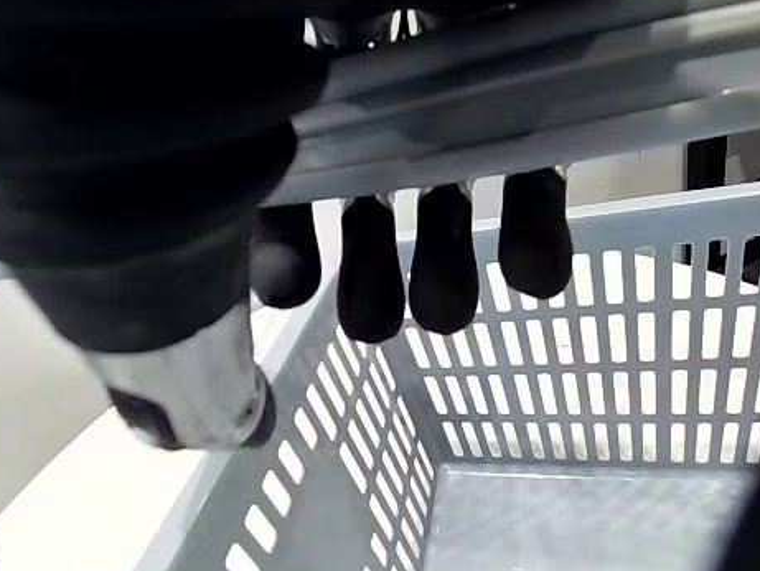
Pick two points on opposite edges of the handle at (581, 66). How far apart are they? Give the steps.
Physical span ≈ 2.6 cm
Edges: (569, 6), (599, 155)
Apparent span = √((599 - 569)² + (155 - 6)²) = 152 px
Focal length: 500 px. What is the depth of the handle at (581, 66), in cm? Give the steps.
Distance = focal length × physical span / apparent span = 500 × 2.6 / 152 = 8.6 cm
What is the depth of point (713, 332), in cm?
29.3
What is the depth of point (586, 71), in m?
0.08
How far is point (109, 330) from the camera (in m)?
0.07
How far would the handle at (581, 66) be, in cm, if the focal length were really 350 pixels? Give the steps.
Distance = focal length × physical span / apparent span = 350 × 2.6 / 152 = 6.0 cm
